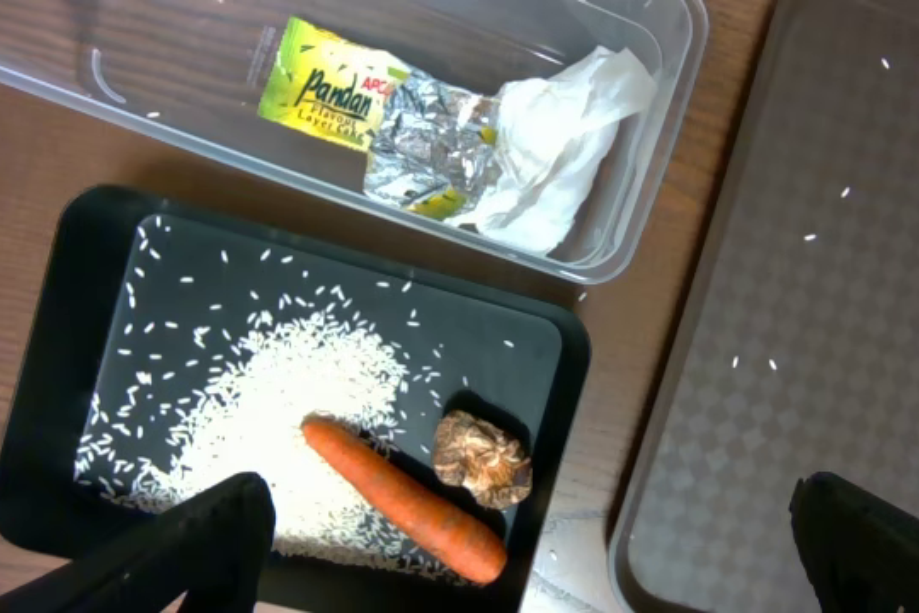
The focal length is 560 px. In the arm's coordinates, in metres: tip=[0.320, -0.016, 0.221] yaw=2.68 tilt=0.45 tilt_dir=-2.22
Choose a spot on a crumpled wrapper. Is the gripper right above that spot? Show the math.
Crumpled wrapper: at (388, 126)
Spot straight below the gripper: (500, 358)
Gap right in the picture ≈ -0.061 m
Gap up in the picture ≈ 0.125 m
Picture right, in the arm's axes = (cos(yaw), sin(yaw)) = (cos(2.68), sin(2.68)) = (-0.895, 0.445)
Picture up, in the arm's axes = (-sin(yaw), cos(yaw)) = (-0.445, -0.895)
Move = gap right · picture right + gap up · picture up = -0.061 · (-0.895, 0.445) + 0.125 · (-0.445, -0.895) = (-0.001, -0.139) m
New position = tip + move = (0.320, -0.016) + (-0.001, -0.139) = (0.319, -0.155) m
Length of the move = √((-0.001)² + (-0.139)²) = 0.139 m
Lined up (within 0.02 m)? 0.139 ≥ 0.02, so no
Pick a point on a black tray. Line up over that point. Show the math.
Black tray: at (91, 256)
Spot straight below the gripper: (500, 358)
Gap right in the picture ≈ -0.216 m
Gap up in the picture ≈ 0.055 m
Picture right, in the arm's axes = (cos(yaw), sin(yaw)) = (cos(2.68), sin(2.68)) = (-0.895, 0.445)
Picture up, in the arm's axes = (-sin(yaw), cos(yaw)) = (-0.445, -0.895)
Move = gap right · picture right + gap up · picture up = -0.216 · (-0.895, 0.445) + 0.055 · (-0.445, -0.895) = (0.169, -0.145) m
New position = tip + move = (0.320, -0.016) + (0.169, -0.145) = (0.489, -0.161) m
Length of the move = √(0.169² + (-0.145)²) = 0.223 m
Lined up already (within 0.02 m)? 0.223 ≥ 0.02, so no
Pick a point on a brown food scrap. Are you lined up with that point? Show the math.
Brown food scrap: at (482, 458)
Spot straight below the gripper: (500, 358)
Gap right in the picture ≈ -0.010 m
Gap up in the picture ≈ -0.054 m
Picture right, in the arm's axes = (cos(yaw), sin(yaw)) = (cos(2.68), sin(2.68)) = (-0.895, 0.445)
Picture up, in the arm's axes = (-sin(yaw), cos(yaw)) = (-0.445, -0.895)
Move = gap right · picture right + gap up · picture up = -0.010 · (-0.895, 0.445) + (-0.054) · (-0.445, -0.895) = (0.033, 0.044) m
New position = tip + move = (0.320, -0.016) + (0.033, 0.044) = (0.353, 0.028) m
Length of the move = √(0.033² + 0.044²) = 0.055 m
Lined up (within 0.02 m)? 0.055 ≥ 0.02, so no
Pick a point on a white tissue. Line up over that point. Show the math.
White tissue: at (559, 138)
Spot straight below the gripper: (500, 358)
Gap right in the picture ≈ 0.028 m
Gap up in the picture ≈ 0.118 m
Picture right, in the arm's axes = (cos(yaw), sin(yaw)) = (cos(2.68), sin(2.68)) = (-0.895, 0.445)
Picture up, in the arm's axes = (-sin(yaw), cos(yaw)) = (-0.445, -0.895)
Move = gap right · picture right + gap up · picture up = 0.028 · (-0.895, 0.445) + 0.118 · (-0.445, -0.895) = (-0.078, -0.093) m
New position = tip + move = (0.320, -0.016) + (-0.078, -0.093) = (0.242, -0.109) m
Length of the move = √((-0.078)² + (-0.093)²) = 0.121 m
Lined up already (within 0.02 m)? 0.121 ≥ 0.02, so no
